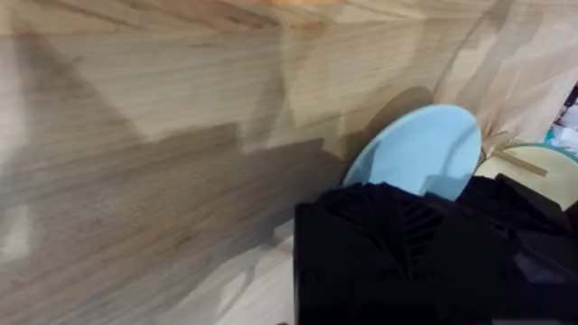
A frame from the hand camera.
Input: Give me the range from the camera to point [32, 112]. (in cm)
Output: 8.1 cm
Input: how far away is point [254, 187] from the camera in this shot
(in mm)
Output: 151 mm
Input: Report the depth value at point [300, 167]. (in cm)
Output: 16.8 cm
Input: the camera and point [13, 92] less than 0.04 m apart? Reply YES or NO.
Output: NO
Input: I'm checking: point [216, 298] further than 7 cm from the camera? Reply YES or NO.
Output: YES
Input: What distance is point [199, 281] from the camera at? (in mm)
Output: 155 mm
